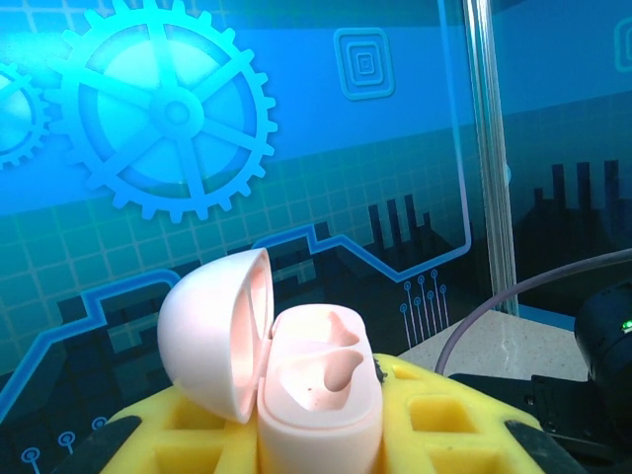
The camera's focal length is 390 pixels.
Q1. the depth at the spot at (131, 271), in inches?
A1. Estimated at 19.6 in.

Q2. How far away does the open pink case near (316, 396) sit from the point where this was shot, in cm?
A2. About 6.7 cm from the camera.

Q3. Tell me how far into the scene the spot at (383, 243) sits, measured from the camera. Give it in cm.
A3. About 70.5 cm from the camera.

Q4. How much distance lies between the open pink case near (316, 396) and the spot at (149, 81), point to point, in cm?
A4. I get 52.8 cm.

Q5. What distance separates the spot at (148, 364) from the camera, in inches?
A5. About 20.2 in from the camera.

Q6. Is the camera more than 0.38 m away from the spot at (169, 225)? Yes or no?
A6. Yes

